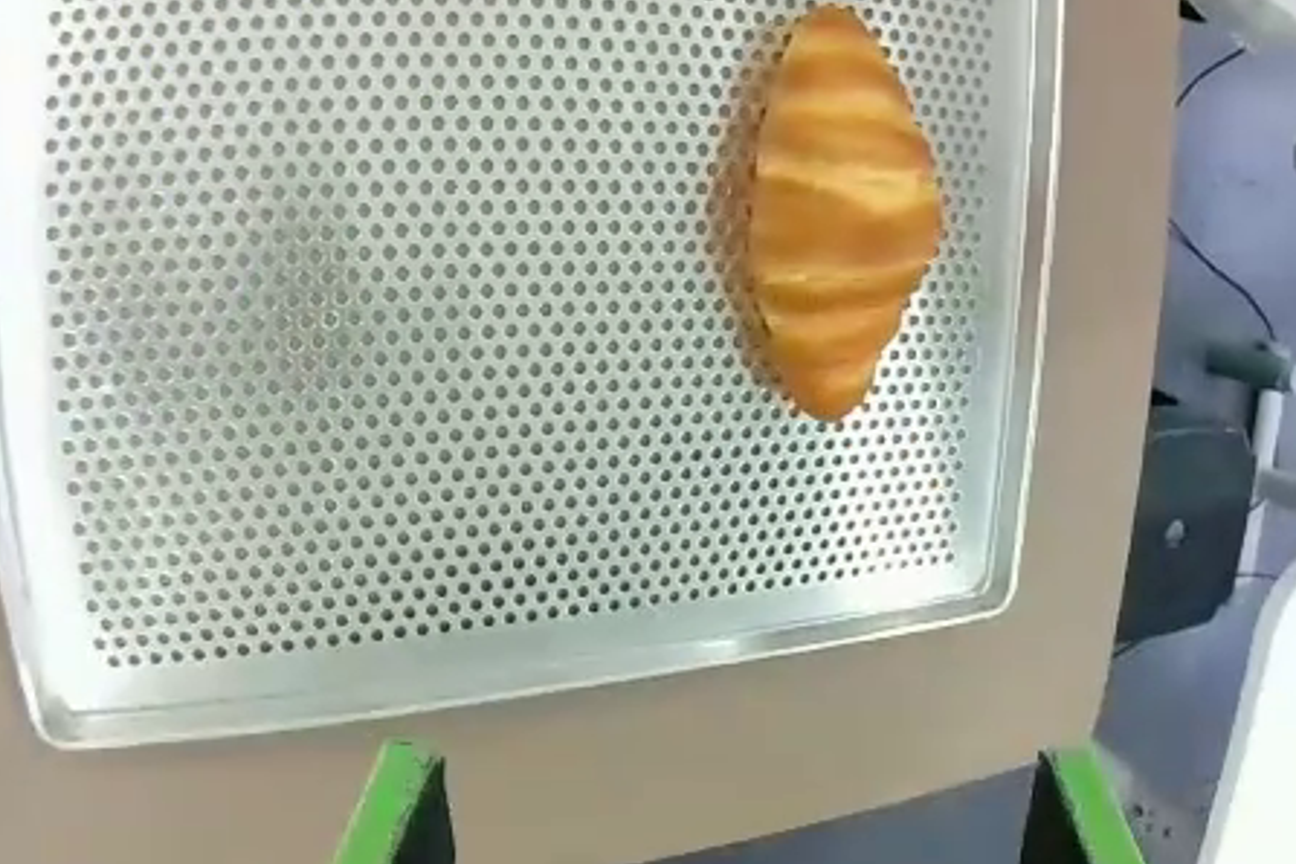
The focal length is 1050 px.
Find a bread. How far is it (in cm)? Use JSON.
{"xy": [842, 239], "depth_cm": 34.1}
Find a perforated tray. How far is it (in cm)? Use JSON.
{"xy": [378, 413], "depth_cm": 33.8}
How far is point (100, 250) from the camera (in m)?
0.286
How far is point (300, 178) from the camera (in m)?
0.308
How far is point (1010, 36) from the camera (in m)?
0.397
